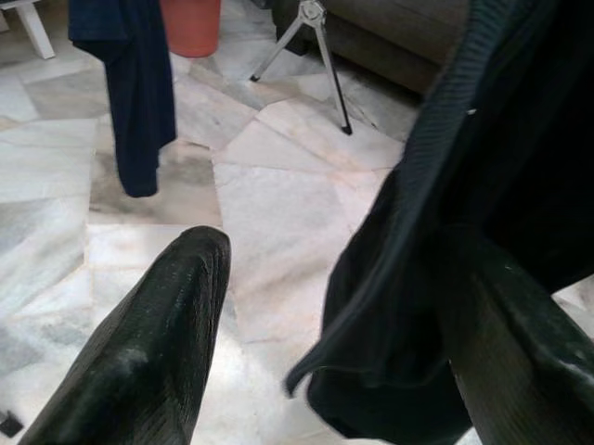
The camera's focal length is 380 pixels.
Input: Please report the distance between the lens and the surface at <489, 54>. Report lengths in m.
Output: It's roughly 0.066m from the lens.
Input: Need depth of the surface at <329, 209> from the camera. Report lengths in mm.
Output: About 997mm.
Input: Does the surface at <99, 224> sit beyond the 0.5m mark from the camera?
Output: Yes
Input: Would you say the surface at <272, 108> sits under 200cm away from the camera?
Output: Yes
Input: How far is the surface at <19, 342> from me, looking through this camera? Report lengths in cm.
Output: Estimated at 69.3cm.
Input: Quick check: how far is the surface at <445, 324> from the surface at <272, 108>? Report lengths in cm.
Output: 121.2cm or so.
